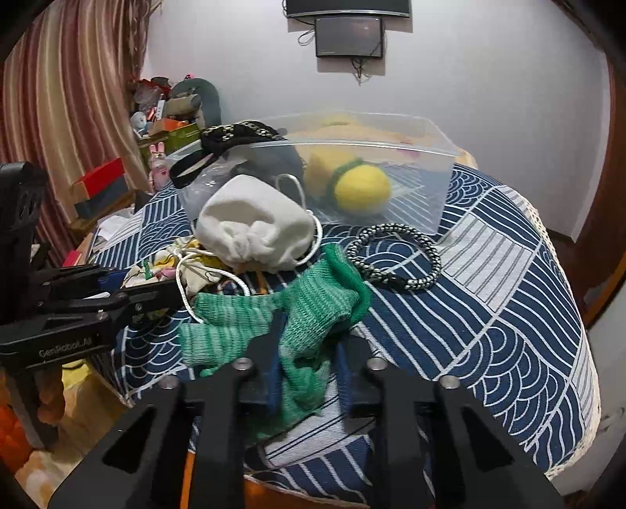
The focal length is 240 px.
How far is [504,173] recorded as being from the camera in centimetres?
114.4

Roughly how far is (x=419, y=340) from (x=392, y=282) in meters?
0.040

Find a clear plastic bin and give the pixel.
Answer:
(411, 157)

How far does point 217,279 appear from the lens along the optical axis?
152 millimetres

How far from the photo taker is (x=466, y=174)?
220mm

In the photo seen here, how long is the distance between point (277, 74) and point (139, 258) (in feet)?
5.164

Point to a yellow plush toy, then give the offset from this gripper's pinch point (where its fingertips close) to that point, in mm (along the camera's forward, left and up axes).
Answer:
[362, 188], offset (38, -40, 88)

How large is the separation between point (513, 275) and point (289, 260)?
0.161m

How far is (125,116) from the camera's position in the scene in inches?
45.60

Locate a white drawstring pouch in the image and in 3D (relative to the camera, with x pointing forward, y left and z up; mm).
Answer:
[254, 227], at (144, 31, 20)

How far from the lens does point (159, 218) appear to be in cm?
27.1

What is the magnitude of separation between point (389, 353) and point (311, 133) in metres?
0.286

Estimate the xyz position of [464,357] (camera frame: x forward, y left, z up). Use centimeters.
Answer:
(10.2, -8.5, -5.2)

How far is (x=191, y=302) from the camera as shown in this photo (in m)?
0.142

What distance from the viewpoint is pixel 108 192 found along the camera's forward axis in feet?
2.599

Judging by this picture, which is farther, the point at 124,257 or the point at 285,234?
the point at 124,257

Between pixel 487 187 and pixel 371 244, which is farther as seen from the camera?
pixel 487 187

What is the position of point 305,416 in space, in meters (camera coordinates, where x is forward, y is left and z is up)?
(0.089, 0.000, -0.068)

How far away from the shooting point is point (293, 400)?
86 mm

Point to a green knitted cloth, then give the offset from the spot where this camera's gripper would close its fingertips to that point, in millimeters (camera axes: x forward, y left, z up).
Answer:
[313,309], offset (-32, -2, 16)

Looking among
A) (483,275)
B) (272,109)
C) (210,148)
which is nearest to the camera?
(483,275)
